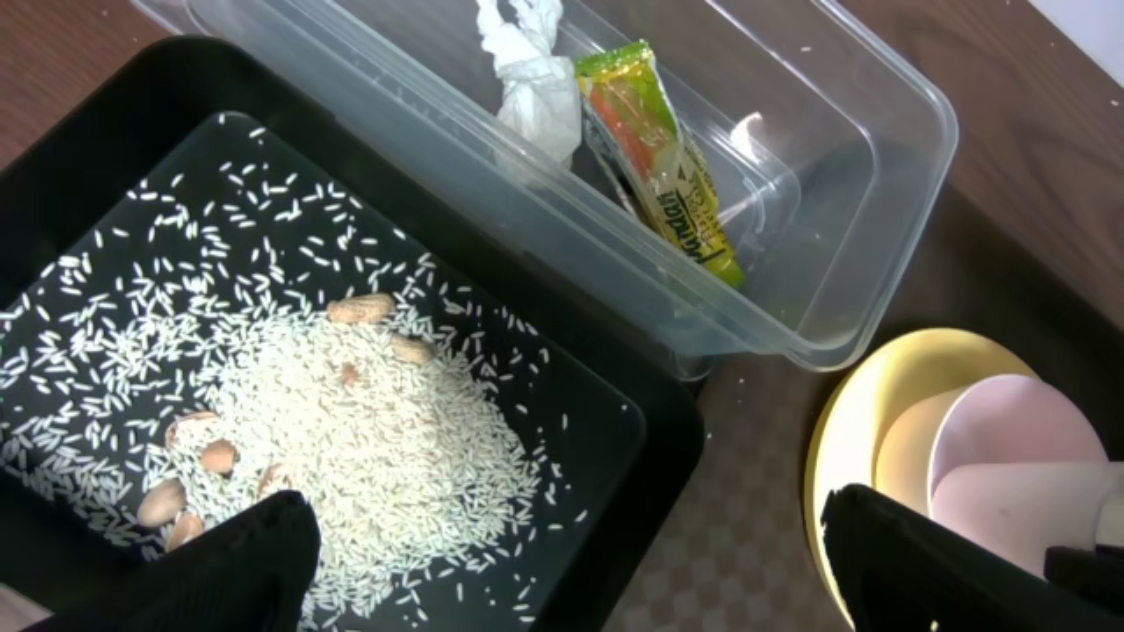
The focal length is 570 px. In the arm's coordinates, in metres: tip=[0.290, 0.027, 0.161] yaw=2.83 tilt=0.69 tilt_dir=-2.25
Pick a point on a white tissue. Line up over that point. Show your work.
White tissue: at (540, 111)
Where the gripper would land: (454, 457)
Gap right in the image ≈ 0.026 m
Gap up in the image ≈ 0.150 m
Image right, in the arm's axes = (cos(yaw), sin(yaw)) = (cos(2.83), sin(2.83)) = (-0.952, 0.307)
Image up, in the arm's axes = (-sin(yaw), cos(yaw)) = (-0.307, -0.952)
Move = gap right · image right + gap up · image up = 0.026 · (-0.952, 0.307) + 0.150 · (-0.307, -0.952) = (-0.071, -0.135) m
Target = tip + move = (0.290, 0.027) + (-0.071, -0.135) = (0.219, -0.108) m
Distance to move = √((-0.071)² + (-0.135)²) = 0.153 m
Lined up already (within 0.02 m)? 0.153 ≥ 0.02, so no
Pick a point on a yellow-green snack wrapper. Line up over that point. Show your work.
Yellow-green snack wrapper: at (641, 141)
Where the gripper would land: (454, 457)
Gap right in the image ≈ 0.080 m
Gap up in the image ≈ 0.150 m
Image right, in the arm's axes = (cos(yaw), sin(yaw)) = (cos(2.83), sin(2.83)) = (-0.952, 0.307)
Image up, in the arm's axes = (-sin(yaw), cos(yaw)) = (-0.307, -0.952)
Move = gap right · image right + gap up · image up = 0.080 · (-0.952, 0.307) + 0.150 · (-0.307, -0.952) = (-0.122, -0.118) m
Target = tip + move = (0.290, 0.027) + (-0.122, -0.118) = (0.168, -0.091) m
Distance to move = √((-0.122)² + (-0.118)²) = 0.170 m
Lined up already (within 0.02 m)? 0.170 ≥ 0.02, so no
